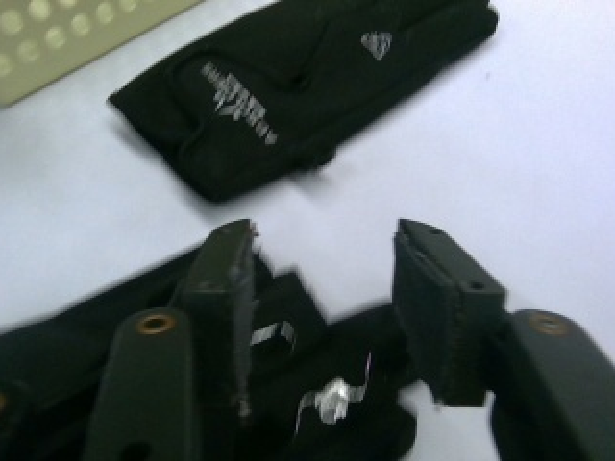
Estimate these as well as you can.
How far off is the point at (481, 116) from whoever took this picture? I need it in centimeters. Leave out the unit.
20.3
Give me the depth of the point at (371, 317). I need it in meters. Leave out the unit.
0.140
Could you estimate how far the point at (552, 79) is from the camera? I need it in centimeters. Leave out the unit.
21.6
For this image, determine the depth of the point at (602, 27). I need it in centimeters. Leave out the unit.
23.9
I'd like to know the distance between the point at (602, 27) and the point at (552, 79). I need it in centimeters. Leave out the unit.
5.9
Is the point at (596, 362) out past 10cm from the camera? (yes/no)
no
